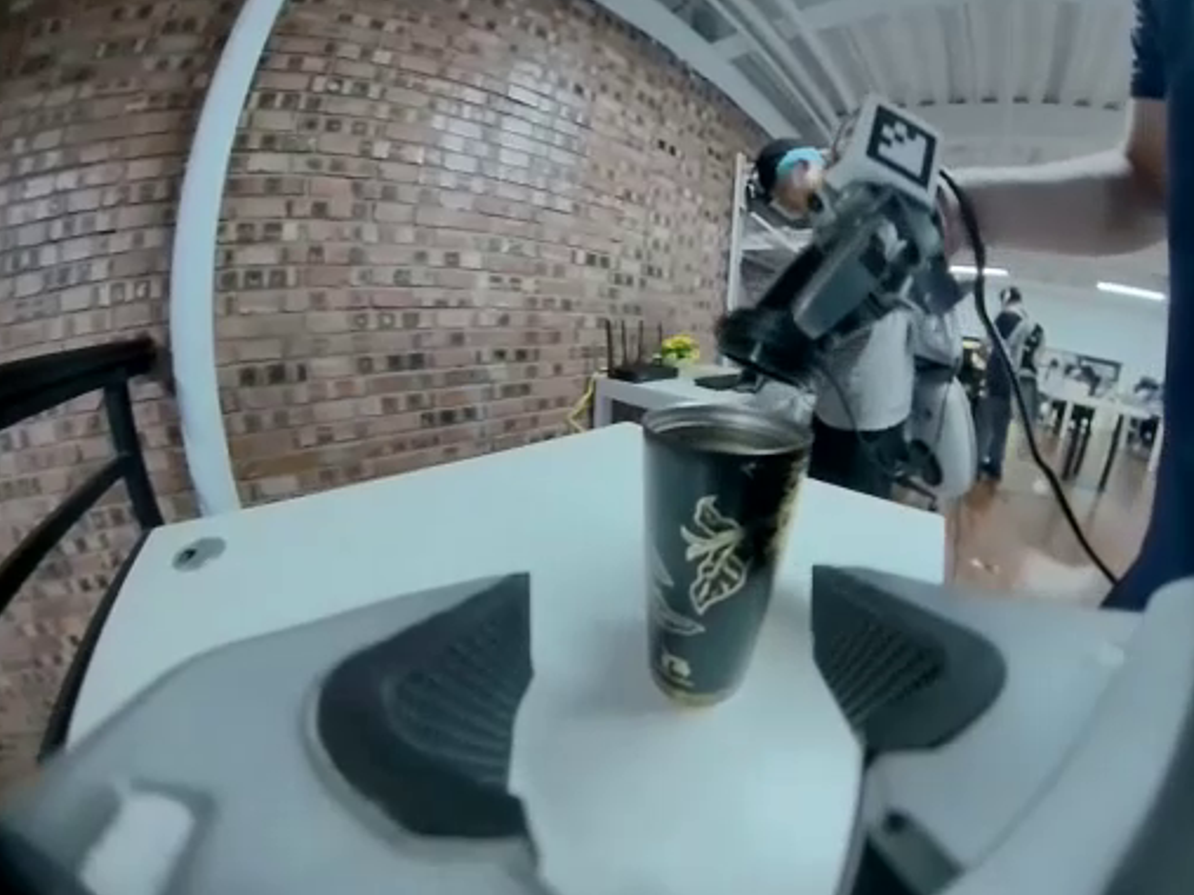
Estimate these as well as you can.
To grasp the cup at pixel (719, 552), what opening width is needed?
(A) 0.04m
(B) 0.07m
B

